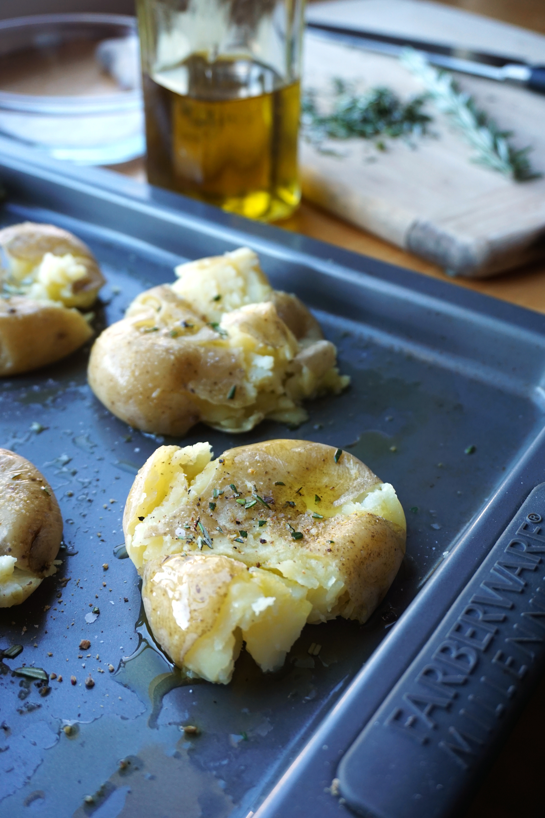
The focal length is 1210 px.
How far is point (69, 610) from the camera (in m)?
0.340
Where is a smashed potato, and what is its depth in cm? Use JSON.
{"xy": [258, 548], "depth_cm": 33.5}
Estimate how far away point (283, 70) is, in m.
0.453
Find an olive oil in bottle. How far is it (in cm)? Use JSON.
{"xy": [224, 134], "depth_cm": 44.8}
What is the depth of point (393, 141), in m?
0.516
